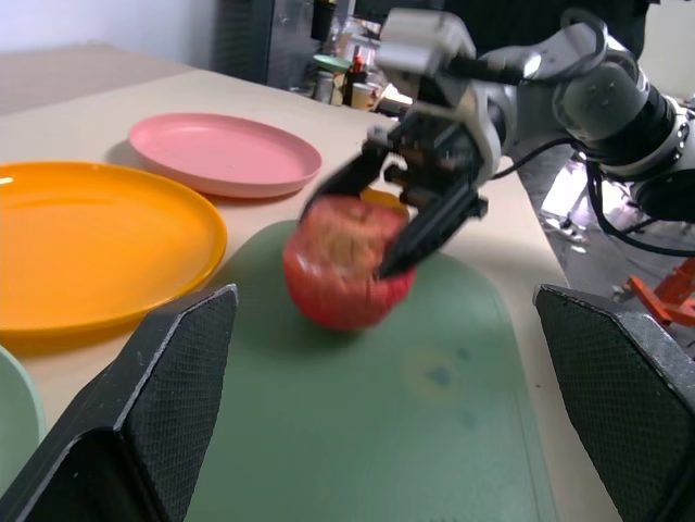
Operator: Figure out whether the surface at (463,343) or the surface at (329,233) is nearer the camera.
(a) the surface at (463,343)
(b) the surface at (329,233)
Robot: b
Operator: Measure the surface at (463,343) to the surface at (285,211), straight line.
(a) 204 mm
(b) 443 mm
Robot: a
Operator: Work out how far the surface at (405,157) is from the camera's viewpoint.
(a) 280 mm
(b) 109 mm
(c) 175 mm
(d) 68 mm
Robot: a
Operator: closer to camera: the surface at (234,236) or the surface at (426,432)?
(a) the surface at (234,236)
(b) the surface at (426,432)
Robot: b
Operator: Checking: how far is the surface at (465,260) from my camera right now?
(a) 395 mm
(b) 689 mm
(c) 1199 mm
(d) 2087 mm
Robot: a
